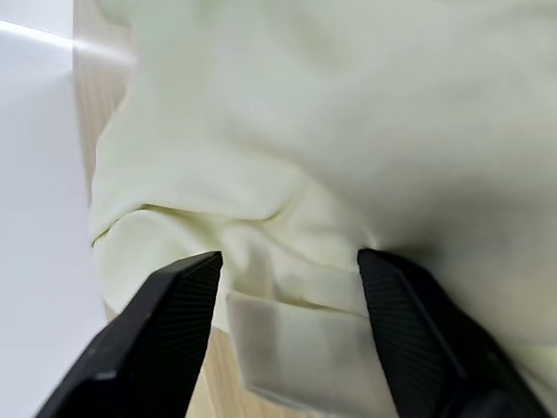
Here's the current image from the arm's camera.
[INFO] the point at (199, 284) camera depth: 8.0cm
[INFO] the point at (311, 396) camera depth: 9.6cm
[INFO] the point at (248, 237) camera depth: 11.4cm
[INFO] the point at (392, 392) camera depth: 7.2cm
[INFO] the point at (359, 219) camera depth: 9.1cm
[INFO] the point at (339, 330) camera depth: 9.2cm
